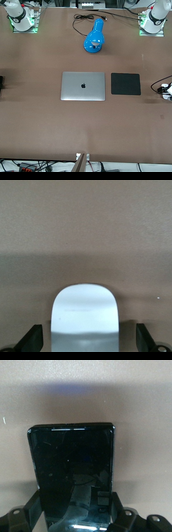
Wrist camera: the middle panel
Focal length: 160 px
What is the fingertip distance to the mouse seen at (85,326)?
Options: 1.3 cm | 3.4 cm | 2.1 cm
3.4 cm
